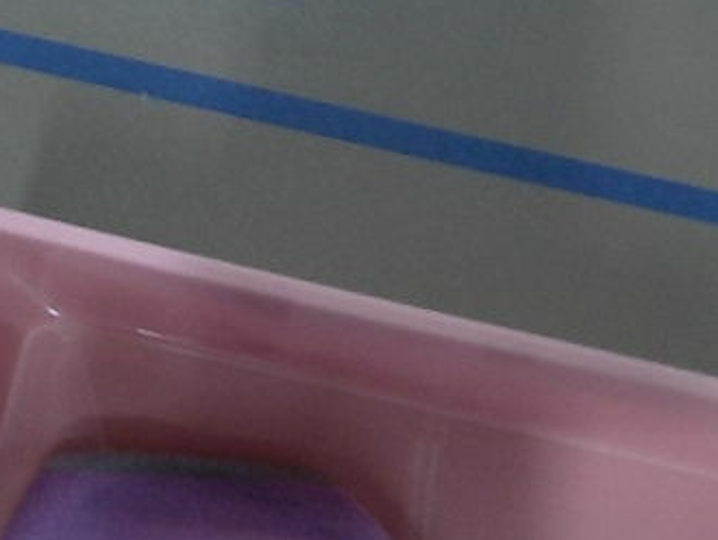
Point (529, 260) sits 31 cm from the camera.
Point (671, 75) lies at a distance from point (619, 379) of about 16 cm.
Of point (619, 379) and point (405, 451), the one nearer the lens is point (619, 379).
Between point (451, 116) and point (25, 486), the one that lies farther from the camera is point (451, 116).
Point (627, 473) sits 30 cm from the camera.
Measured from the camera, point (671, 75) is 32 cm away.
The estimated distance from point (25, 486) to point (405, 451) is 11 cm.
